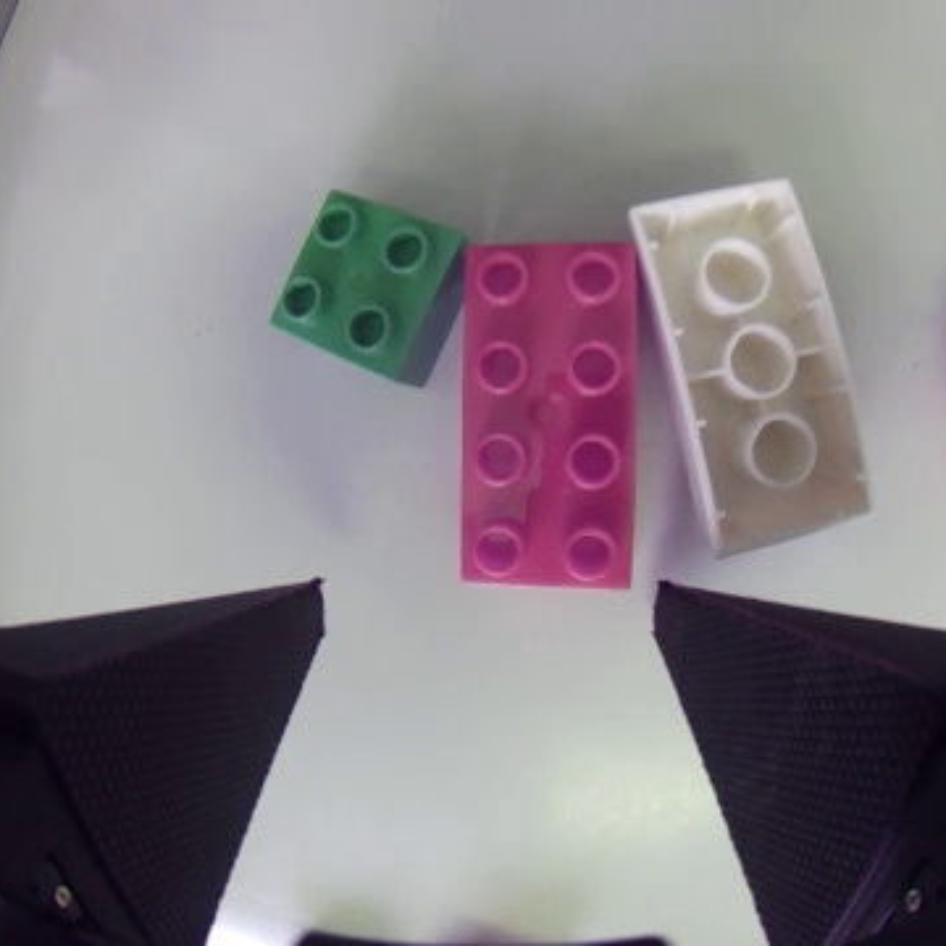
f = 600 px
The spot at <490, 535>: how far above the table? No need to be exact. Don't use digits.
two centimetres
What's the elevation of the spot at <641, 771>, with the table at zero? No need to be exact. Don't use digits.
zero centimetres
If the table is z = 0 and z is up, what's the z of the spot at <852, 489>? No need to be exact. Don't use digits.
two centimetres
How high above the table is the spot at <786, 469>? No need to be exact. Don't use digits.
two centimetres
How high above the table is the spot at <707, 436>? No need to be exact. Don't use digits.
two centimetres
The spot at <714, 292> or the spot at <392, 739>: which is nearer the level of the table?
the spot at <392, 739>
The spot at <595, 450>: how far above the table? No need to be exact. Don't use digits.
two centimetres
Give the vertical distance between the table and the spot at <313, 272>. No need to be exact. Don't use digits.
two centimetres
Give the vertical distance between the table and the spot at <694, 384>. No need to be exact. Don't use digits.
two centimetres
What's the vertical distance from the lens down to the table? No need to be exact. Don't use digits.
twelve centimetres
